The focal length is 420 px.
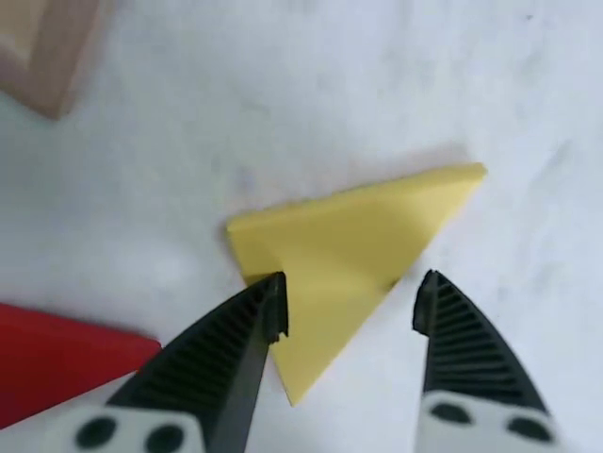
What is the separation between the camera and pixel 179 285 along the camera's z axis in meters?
0.13

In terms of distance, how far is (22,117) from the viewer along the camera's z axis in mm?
112

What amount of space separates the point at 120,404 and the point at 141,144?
0.214 feet

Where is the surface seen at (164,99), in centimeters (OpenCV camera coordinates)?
(-3.8, -3.2, 10.9)

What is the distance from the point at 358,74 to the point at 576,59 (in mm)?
51

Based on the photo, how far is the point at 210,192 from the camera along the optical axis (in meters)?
0.12

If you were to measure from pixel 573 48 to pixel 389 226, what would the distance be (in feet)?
0.20

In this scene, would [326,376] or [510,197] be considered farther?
[326,376]

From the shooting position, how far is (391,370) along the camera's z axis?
14.6 cm

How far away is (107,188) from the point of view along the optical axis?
12.0 centimetres

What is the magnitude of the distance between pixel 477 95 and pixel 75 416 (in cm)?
11.0

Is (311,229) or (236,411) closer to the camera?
(236,411)

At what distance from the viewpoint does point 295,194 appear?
11.8 centimetres

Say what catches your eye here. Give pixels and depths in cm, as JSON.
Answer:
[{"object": "yellow triangle", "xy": [349, 241], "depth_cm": 11.9}]

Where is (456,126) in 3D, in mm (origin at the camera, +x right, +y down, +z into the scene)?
(37, -25, 109)

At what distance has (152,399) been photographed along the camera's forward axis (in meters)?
0.08

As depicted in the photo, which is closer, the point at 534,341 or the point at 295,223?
the point at 295,223

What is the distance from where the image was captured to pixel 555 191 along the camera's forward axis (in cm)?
11.5
